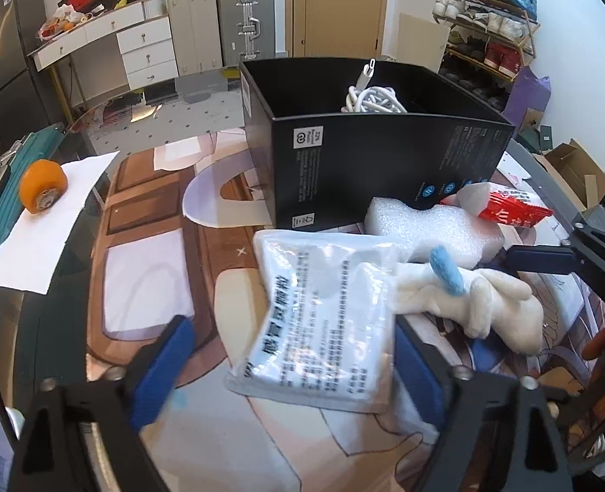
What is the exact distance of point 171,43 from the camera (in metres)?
1.13

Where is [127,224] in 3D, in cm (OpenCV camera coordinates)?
(-12.1, -1.5, 15.6)

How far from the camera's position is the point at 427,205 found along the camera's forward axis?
0.563 ft

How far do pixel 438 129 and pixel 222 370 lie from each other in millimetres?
161

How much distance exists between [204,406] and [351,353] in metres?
0.07

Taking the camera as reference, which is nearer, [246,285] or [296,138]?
[296,138]

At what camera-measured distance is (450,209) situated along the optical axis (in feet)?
0.47

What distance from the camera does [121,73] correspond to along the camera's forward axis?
4.564 ft

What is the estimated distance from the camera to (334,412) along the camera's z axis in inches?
3.86

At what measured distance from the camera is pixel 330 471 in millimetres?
81

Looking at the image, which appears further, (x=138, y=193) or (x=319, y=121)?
(x=138, y=193)

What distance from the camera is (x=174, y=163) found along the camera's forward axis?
198 millimetres

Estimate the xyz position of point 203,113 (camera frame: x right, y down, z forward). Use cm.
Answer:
(-11.5, -15.6, 26.8)

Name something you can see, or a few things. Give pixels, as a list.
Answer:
- clear medicine packet (322, 325)
- orange wheel (39, 185)

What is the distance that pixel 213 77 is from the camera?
1.219 feet

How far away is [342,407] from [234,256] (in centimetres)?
9.6
